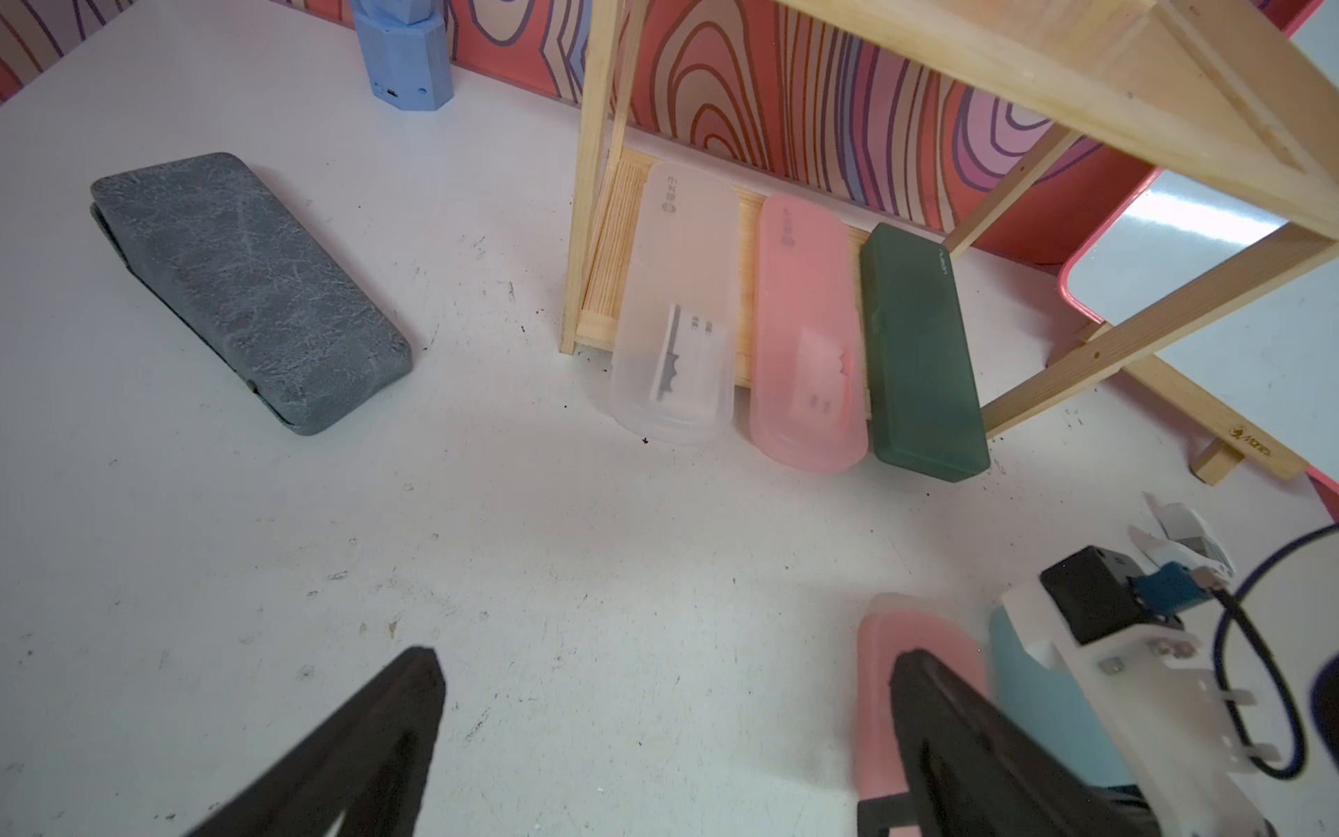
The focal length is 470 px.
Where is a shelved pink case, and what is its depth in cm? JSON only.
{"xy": [804, 342], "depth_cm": 31.7}
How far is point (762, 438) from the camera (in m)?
0.29
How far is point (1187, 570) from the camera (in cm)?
17.9
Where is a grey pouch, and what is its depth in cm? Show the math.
Pixel: (240, 282)
Endpoints: (142, 167), (361, 404)
Size in pixels = √((361 − 142)² + (404 − 167)²) = 323 px
Physical size ≈ 16.4 cm
Distance from the camera = focal length × physical size / size in pixels = 470 × 16.4 / 323 = 23.9 cm
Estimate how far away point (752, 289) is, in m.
0.34
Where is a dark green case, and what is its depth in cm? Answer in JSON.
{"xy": [918, 349], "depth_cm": 33.3}
